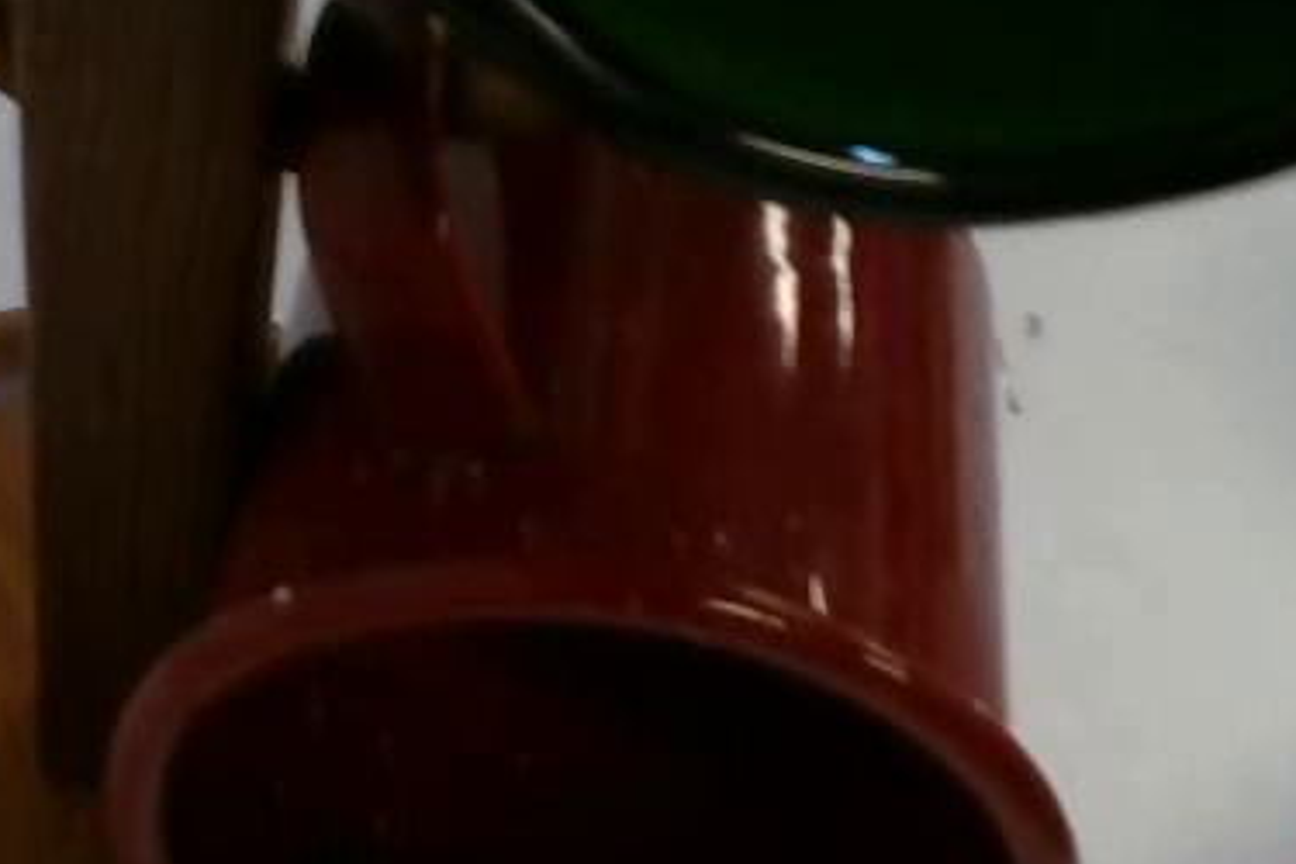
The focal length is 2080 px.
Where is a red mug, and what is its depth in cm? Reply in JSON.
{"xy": [606, 810], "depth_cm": 27.2}
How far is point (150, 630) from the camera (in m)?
0.254
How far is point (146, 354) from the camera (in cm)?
21.1
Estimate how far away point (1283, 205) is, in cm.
41.6
